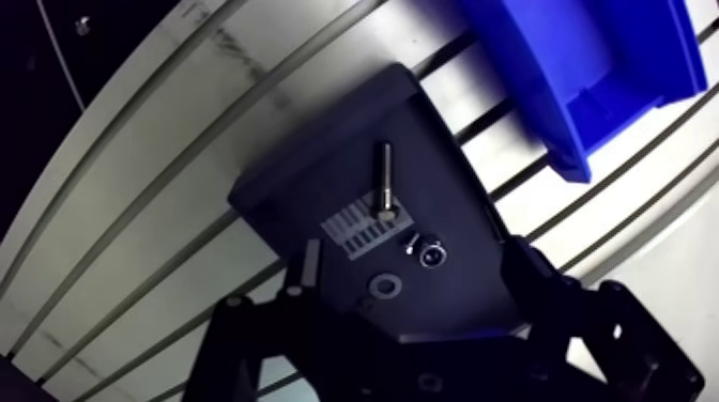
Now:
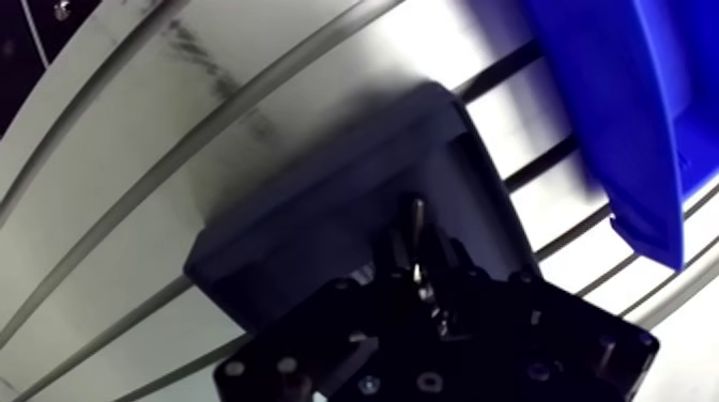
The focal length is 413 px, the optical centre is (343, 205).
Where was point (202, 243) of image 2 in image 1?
[241, 181]
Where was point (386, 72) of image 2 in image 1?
[367, 58]
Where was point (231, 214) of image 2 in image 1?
[261, 161]
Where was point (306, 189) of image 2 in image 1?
[313, 136]
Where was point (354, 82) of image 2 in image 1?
[344, 66]
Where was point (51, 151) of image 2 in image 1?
[122, 123]
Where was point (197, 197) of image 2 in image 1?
[236, 152]
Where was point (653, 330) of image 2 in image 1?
[615, 269]
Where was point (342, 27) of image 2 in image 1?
[336, 28]
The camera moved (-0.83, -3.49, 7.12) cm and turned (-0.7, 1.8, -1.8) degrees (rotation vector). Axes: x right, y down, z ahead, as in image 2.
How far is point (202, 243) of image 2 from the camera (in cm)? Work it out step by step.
In image 1: (241, 181)
Lens distortion: small
With the camera's turn undone = (241, 181) rotated by (0.7, -1.8, 1.8) degrees = (228, 172)
Parallax in y = 172 − 243 = -71 px
Pixels from centre = 172 − 205 = -33 px
Depth = (focal length × move down − pixels from centre × move ahead) / parallax = (413 × (-3.49) − (-33) × 7.12) / (-71) = (-1441.37 − (-234.96)) / (-71) = -1206.41 / (-71) = 17.0 cm
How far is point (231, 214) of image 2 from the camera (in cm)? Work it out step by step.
In image 1: (261, 161)
Lens distortion: small
With the camera's turn undone = (261, 161) rotated by (0.7, -1.8, 1.8) degrees = (249, 153)
Parallax in y = 153 − 214 = -61 px
Pixels from centre = 153 − 205 = -52 px
Depth = (focal length × move down − pixels from centre × move ahead) / parallax = (413 × (-3.49) − (-52) × 7.12) / (-61) = (-1441.37 − (-370.24)) / (-61) = -1071.13 / (-61) = 17.6 cm
